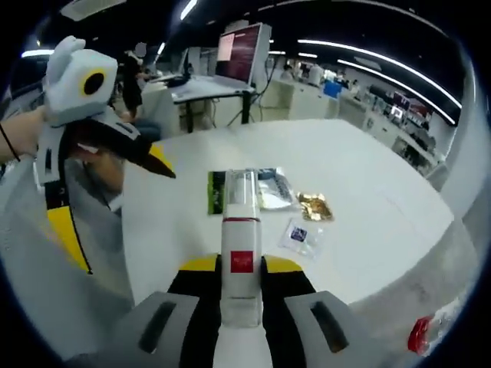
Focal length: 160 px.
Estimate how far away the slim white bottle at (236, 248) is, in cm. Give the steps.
True span ≈ 2.8 cm
Endpoints: (221, 248), (261, 248)
Span in the image = 261 - 221 = 40 px
Distance from the camera = focal length · true span / span in the image = 160 · 2.8 / 40 = 11.2 cm
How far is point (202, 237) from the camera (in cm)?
22.4
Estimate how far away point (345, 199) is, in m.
0.303
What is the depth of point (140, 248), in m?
0.194
